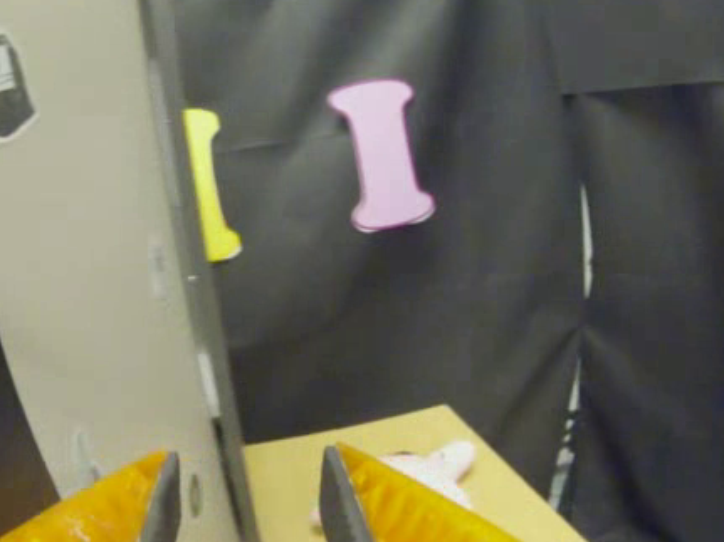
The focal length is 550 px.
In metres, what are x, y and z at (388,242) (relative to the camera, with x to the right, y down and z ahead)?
(0.052, -0.060, 1.016)

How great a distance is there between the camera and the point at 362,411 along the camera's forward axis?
1.077 m

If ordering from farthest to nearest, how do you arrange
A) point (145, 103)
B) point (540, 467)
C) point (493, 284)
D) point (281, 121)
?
point (540, 467)
point (493, 284)
point (281, 121)
point (145, 103)

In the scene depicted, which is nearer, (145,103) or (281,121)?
(145,103)

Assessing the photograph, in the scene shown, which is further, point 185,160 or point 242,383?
point 242,383

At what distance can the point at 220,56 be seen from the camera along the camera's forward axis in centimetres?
86.1

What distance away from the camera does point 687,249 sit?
90.0 cm

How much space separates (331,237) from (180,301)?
1.898 feet

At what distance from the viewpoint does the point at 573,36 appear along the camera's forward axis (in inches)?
37.54

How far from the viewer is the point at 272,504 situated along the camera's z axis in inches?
28.92

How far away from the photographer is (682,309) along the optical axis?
3.099 ft

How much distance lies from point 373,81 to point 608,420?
1.037m

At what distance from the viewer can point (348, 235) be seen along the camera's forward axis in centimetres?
98.8

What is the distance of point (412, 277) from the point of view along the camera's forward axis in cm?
104.5

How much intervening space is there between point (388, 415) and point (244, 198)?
0.587 meters

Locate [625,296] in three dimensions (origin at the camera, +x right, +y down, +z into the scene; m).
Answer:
(0.581, 0.066, 1.073)

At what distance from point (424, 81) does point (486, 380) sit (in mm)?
717

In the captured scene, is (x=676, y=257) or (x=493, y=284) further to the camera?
(x=493, y=284)

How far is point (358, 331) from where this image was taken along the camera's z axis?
40.65 inches

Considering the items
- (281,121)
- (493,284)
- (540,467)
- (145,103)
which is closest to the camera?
(145,103)

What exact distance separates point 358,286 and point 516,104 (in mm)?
526

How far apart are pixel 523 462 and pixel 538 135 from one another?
0.899 metres

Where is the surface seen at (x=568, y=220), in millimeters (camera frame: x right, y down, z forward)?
(454, -115, 1105)
